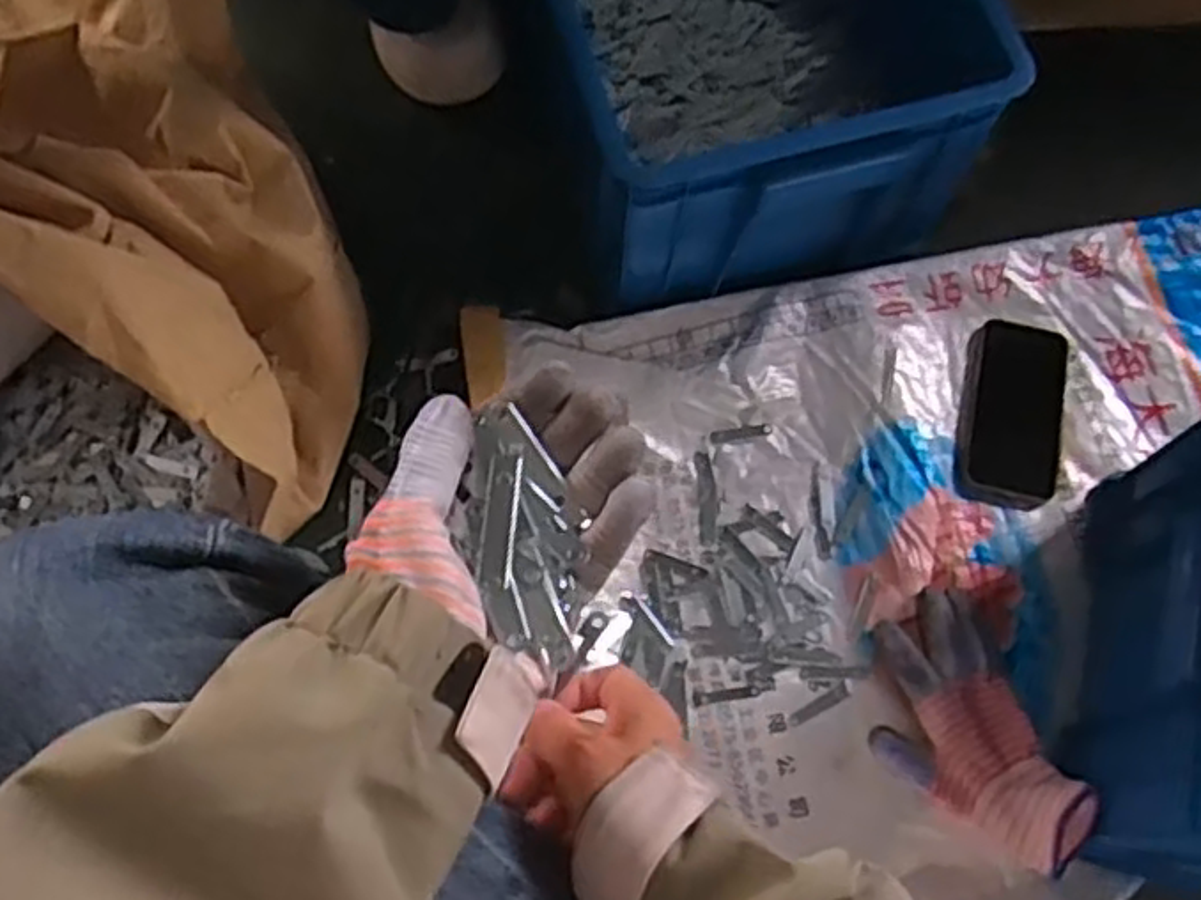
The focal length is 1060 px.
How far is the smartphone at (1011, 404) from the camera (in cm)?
84.0
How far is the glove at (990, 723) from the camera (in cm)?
72.8
